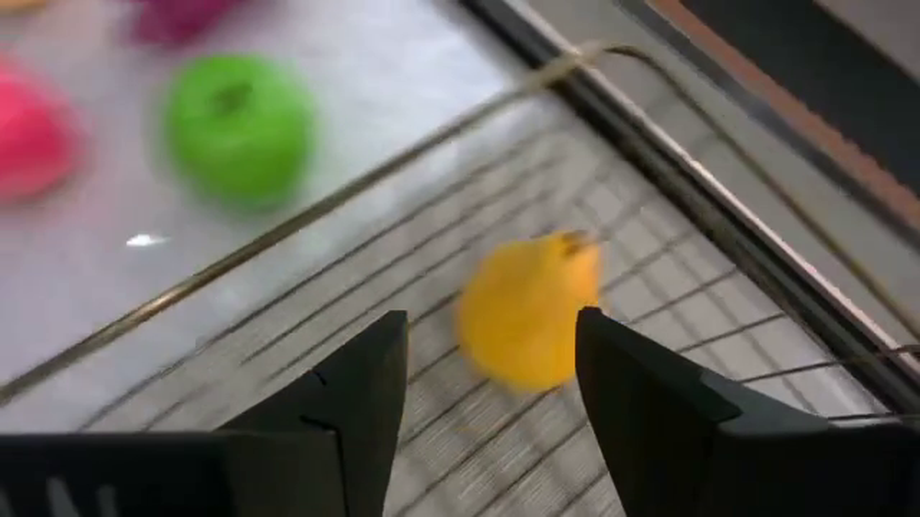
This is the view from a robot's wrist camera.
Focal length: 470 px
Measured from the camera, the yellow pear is 8 inches away.
